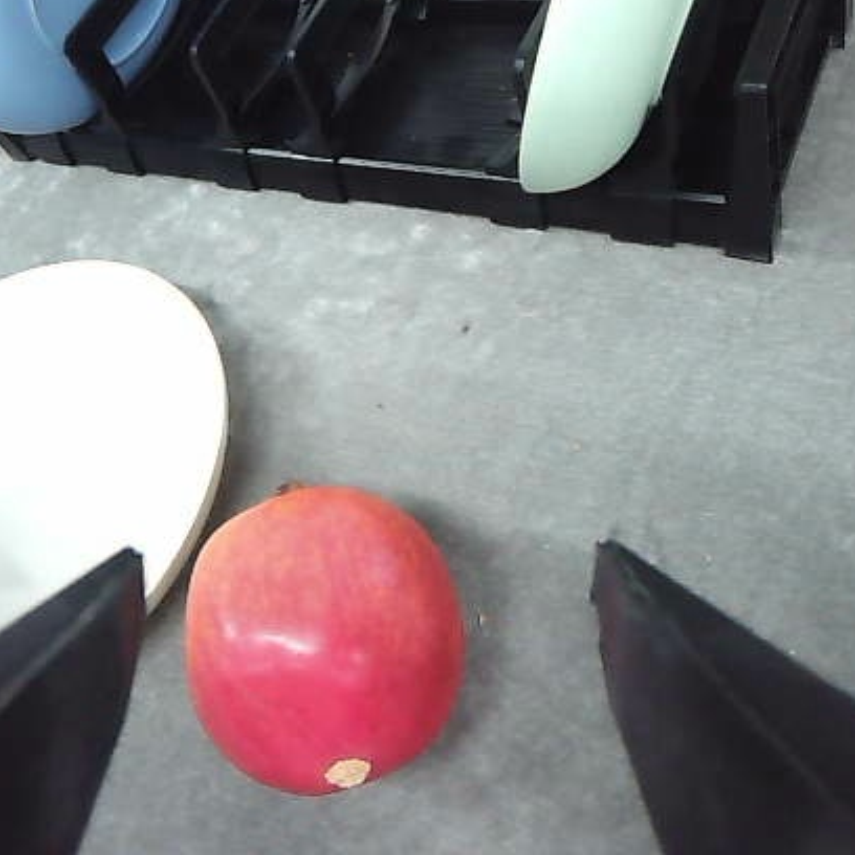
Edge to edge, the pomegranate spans 7.4cm.
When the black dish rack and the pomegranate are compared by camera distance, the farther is the black dish rack.
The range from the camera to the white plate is 40.3cm.
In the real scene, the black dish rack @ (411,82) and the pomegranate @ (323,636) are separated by 27.7cm, point to point.
